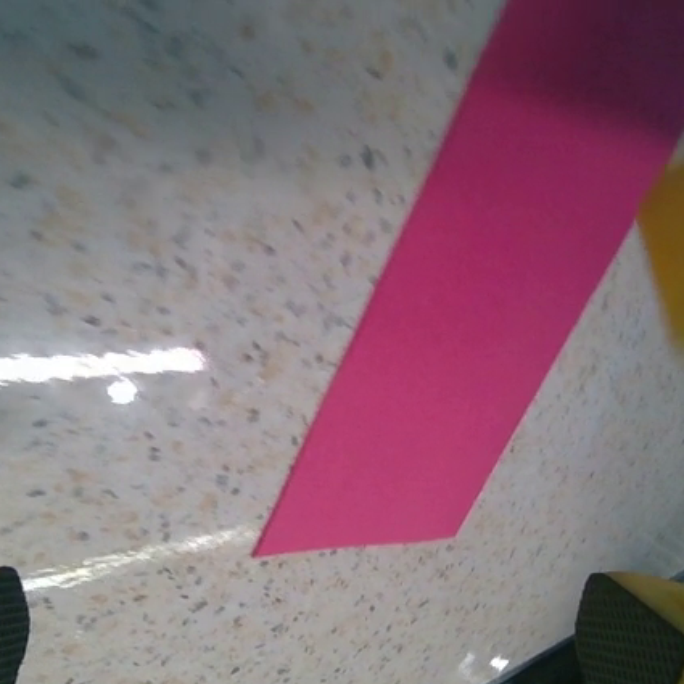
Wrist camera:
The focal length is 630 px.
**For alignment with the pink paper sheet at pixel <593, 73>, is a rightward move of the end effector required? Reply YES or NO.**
YES.

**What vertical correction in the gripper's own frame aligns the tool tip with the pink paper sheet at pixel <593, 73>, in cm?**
Up: 6.8 cm.

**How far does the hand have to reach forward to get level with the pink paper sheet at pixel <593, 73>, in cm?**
10.5 cm.

